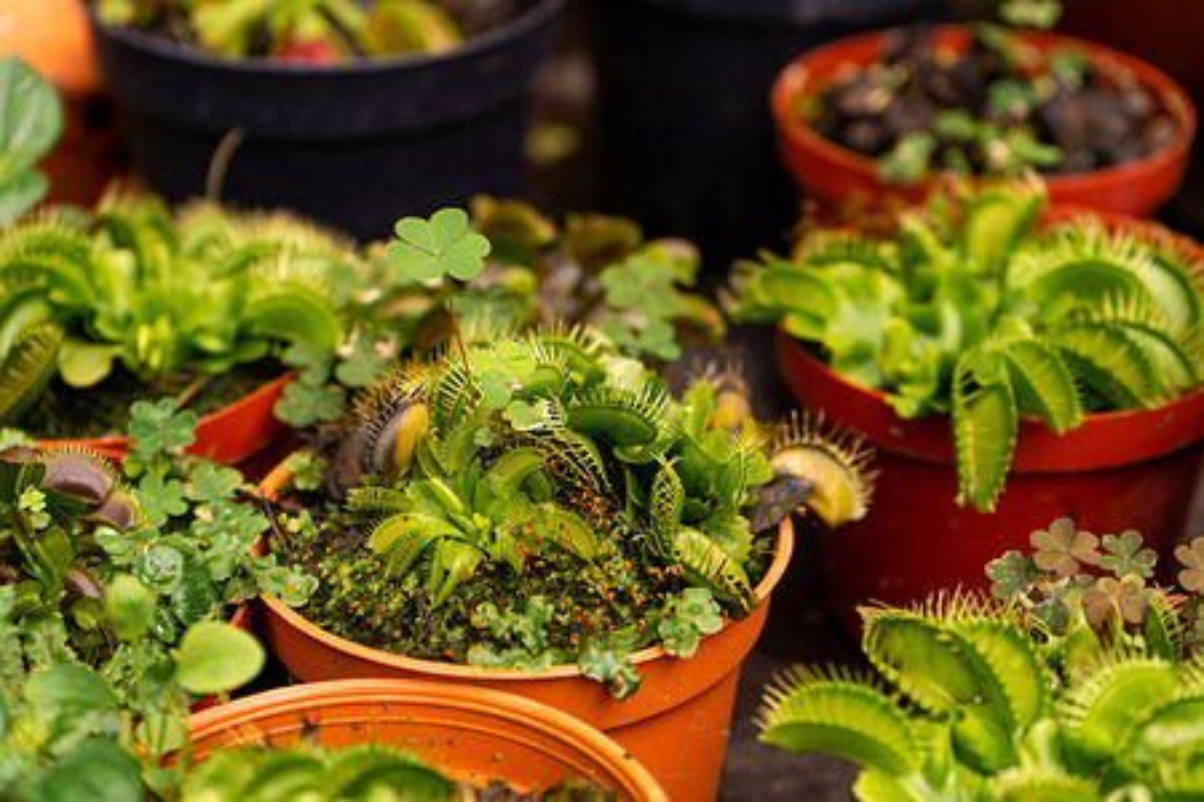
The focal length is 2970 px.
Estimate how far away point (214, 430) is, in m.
0.605
